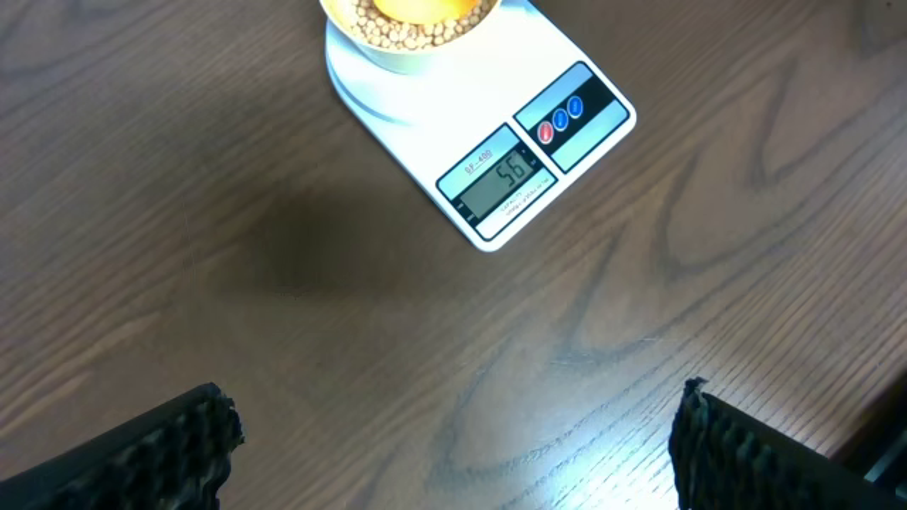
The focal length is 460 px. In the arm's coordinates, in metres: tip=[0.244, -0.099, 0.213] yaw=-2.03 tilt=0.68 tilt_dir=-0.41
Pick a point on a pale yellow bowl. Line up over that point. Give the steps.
Pale yellow bowl: at (401, 61)
Going straight down, the gripper lands at: (467, 377)
Error right in the image ≈ -0.040 m
Error up in the image ≈ 0.187 m
Image right, in the arm's axes = (cos(yaw), sin(yaw)) = (cos(-2.03), sin(-2.03)) = (-0.443, -0.896)
Image up, in the arm's axes = (-sin(yaw), cos(yaw)) = (0.896, -0.443)
Move = error right · image right + error up · image up = -0.040 · (-0.443, -0.896) + 0.187 · (0.896, -0.443) = (0.185, -0.047) m
Target = tip + move = (0.244, -0.099) + (0.185, -0.047) = (0.429, -0.146) m
Length of the move = √(0.185² + (-0.047)²) = 0.191 m
Lined up before the move (within 0.02 m)? 0.191 ≥ 0.02, so no
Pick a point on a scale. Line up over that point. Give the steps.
Scale: at (496, 126)
Going straight down, the gripper lands at: (467, 377)
Error right in the image ≈ 0.019 m
Error up in the image ≈ 0.171 m
Image right, in the arm's axes = (cos(yaw), sin(yaw)) = (cos(-2.03), sin(-2.03)) = (-0.443, -0.896)
Image up, in the arm's axes = (-sin(yaw), cos(yaw)) = (0.896, -0.443)
Move = error right · image right + error up · image up = 0.019 · (-0.443, -0.896) + 0.171 · (0.896, -0.443) = (0.145, -0.093) m
Target = tip + move = (0.244, -0.099) + (0.145, -0.093) = (0.389, -0.192) m
Length of the move = √(0.145² + (-0.093)²) = 0.172 m
Lined up before the move (within 0.02 m)? 0.172 ≥ 0.02, so no
